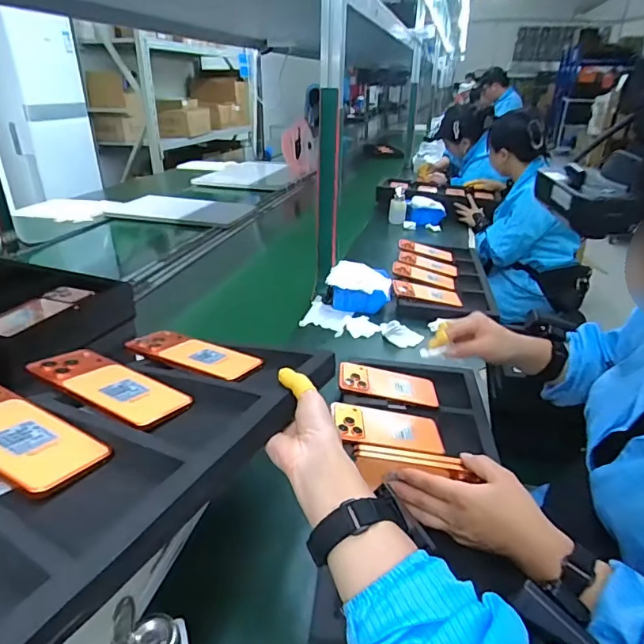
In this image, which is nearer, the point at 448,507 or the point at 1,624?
the point at 1,624

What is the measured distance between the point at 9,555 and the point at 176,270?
1.060 m

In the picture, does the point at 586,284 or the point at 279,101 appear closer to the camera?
the point at 586,284

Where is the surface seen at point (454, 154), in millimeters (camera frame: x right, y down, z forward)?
(515, -649, 1832)

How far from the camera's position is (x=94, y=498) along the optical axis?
33.5 centimetres

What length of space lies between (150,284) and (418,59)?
1607 millimetres

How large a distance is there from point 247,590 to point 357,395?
0.337m

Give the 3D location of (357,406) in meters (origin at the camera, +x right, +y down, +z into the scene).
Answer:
(0.054, 0.128, 0.716)

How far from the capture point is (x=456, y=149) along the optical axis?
1.817 m

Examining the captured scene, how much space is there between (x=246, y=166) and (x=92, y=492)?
2604 mm

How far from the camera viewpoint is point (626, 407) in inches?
19.56

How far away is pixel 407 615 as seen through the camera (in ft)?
0.986

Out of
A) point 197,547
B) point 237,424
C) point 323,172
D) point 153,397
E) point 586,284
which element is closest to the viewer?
point 237,424

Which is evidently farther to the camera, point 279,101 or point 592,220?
point 279,101

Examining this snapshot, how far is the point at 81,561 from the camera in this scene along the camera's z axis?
27.8cm

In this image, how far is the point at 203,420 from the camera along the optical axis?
0.430 metres

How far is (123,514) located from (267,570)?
10.14 inches

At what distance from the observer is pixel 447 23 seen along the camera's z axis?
1850 mm

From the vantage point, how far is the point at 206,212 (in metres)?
1.904

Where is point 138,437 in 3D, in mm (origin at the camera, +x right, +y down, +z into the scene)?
(-158, 100, 407)

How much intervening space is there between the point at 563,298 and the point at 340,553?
4.003ft

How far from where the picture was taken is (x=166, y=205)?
1.924 metres

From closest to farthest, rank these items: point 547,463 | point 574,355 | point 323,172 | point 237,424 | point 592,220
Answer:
point 592,220
point 237,424
point 574,355
point 547,463
point 323,172
